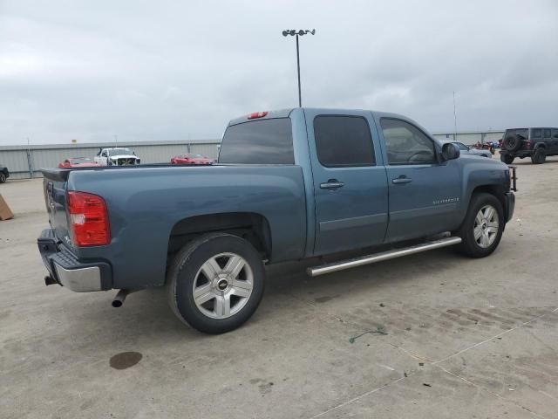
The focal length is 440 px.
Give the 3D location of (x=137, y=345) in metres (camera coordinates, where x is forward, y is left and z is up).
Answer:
(3.53, 1.15, -1.10)

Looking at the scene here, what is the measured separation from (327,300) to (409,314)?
820mm

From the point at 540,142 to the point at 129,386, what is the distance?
79.9 feet

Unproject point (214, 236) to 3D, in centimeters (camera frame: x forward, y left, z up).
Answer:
(357, 53, -22)

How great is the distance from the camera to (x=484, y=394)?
8.71 feet

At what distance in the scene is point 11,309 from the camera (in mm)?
4480

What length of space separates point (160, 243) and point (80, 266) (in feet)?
1.88

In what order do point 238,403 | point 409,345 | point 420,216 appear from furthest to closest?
1. point 420,216
2. point 409,345
3. point 238,403

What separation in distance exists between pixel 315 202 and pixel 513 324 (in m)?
1.95

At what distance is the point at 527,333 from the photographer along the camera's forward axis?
3.44 m

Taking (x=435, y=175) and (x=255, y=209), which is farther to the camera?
(x=435, y=175)

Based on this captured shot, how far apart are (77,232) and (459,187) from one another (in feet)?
13.8

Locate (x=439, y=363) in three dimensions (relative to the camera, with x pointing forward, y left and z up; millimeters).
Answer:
(3037, -1123, -1074)

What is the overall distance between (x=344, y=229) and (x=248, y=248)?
1.05 m

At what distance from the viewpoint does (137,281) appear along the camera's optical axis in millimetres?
3301

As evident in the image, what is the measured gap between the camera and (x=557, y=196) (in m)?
11.0

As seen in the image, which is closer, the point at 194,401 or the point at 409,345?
the point at 194,401

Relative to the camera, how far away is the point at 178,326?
3885mm

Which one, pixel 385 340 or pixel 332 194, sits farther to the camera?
pixel 332 194

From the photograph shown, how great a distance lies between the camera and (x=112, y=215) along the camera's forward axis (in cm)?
308

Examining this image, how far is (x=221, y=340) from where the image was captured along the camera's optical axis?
3525 millimetres

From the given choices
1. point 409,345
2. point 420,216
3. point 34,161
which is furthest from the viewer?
point 34,161

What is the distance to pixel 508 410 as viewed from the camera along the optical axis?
2.49 meters
